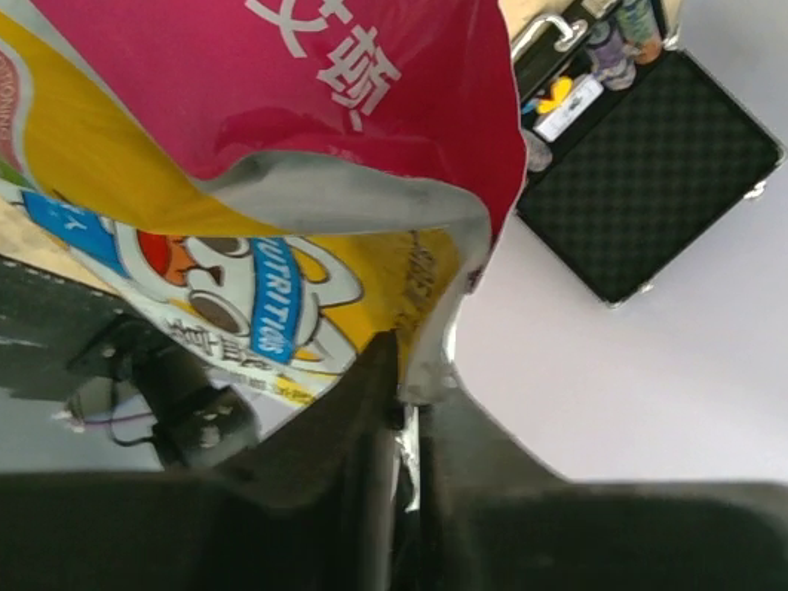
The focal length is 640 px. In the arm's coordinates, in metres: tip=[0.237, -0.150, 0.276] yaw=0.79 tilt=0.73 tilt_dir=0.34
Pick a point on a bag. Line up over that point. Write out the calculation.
Bag: pixel (207, 48)
Where the gripper would land: above the image
Gap right in the image ~ 0.001 m
Gap up in the image ~ 0.036 m (as if seen from straight overhead; perspective puts the point's pixel below the landing spot)
Image right, in the arm's axes = (cos(yaw), sin(yaw)) = (cos(0.79), sin(0.79)) = (0.704, 0.710)
Image up, in the arm's axes = (-sin(yaw), cos(yaw)) = (-0.710, 0.704)
Move = gap right * image right + gap up * image up = 0.001 * (0.704, 0.710) + 0.036 * (-0.710, 0.704) = (-0.025, 0.026) m
Goal = tip + move = (0.237, -0.150) + (-0.025, 0.026) = (0.212, -0.124) m
Length of the move = sqrt((-0.025)**2 + 0.026**2) = 0.036 m
Lined up before moving (within 0.02 m)? 0.036 >= 0.02, so no
